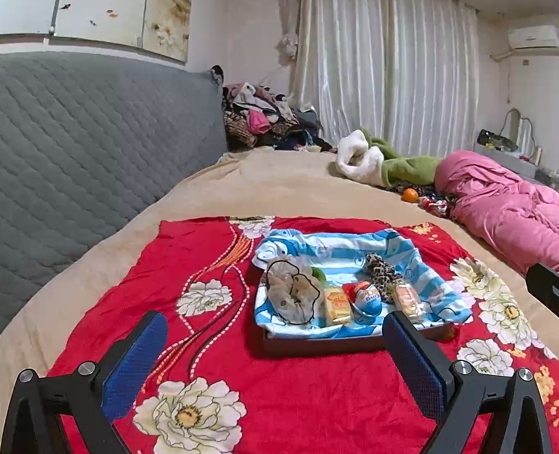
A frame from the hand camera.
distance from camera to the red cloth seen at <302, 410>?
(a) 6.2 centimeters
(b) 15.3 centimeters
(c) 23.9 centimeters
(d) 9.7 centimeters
c
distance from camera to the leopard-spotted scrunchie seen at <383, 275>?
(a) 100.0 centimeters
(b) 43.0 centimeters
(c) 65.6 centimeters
b
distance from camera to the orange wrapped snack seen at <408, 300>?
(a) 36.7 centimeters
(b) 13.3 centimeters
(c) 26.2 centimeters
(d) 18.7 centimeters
a
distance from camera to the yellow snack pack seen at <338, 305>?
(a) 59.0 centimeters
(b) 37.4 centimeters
b
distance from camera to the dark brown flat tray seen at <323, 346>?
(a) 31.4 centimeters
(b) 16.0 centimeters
a
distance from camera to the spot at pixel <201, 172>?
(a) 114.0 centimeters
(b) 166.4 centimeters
a
